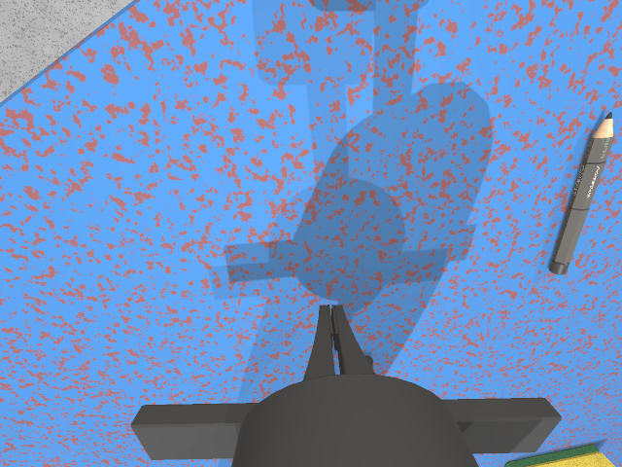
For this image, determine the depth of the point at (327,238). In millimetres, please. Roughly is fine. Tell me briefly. 119mm.
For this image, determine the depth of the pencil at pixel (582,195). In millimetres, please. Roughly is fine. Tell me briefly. 117mm.
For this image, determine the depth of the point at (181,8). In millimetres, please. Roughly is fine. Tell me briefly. 78mm.
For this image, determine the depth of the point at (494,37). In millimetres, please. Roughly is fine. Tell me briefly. 90mm.
